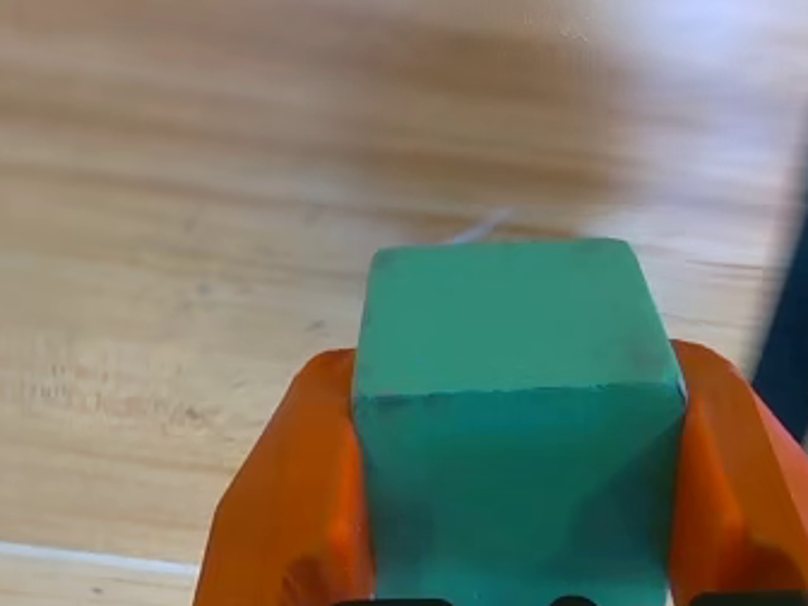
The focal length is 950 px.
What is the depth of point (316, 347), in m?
0.196
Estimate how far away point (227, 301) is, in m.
0.191
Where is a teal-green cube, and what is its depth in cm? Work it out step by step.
Position in the image: (515, 373)
Opposite edges: (359, 436), (679, 425)
Apparent size = sqrt((679 - 359)^2 + (436 - 425)^2) = 320 px
Physical size: about 4.0 cm
Depth = focal length * physical size / apparent size = 950 * 4.0 / 320 = 11.9 cm
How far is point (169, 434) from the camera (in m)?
0.208
